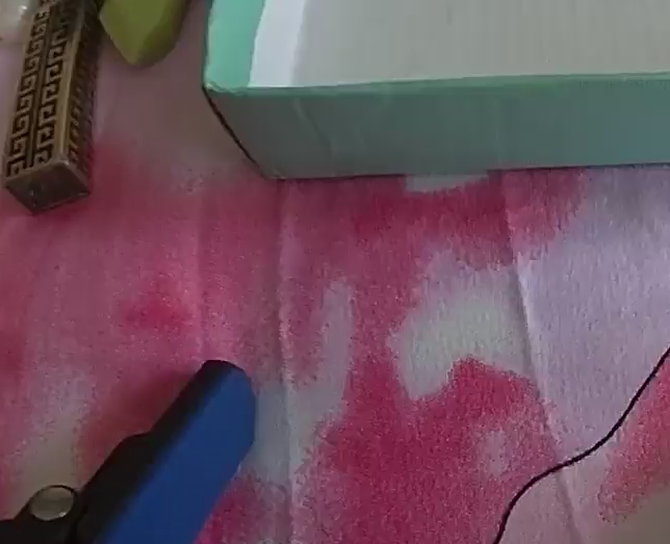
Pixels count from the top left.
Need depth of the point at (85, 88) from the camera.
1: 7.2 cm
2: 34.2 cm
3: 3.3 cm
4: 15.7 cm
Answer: 4
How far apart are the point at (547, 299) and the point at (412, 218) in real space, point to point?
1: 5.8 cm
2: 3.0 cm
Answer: 2
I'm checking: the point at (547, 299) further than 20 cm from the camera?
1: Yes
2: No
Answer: 2
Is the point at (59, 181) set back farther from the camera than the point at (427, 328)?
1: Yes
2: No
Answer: 1
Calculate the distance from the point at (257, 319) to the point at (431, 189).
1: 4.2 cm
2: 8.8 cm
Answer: 1
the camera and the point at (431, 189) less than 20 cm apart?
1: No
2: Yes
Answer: 2
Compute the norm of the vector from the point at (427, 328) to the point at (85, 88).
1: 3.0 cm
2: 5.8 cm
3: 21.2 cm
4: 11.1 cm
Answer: 4
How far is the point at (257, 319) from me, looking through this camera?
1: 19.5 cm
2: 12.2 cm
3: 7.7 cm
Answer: 2
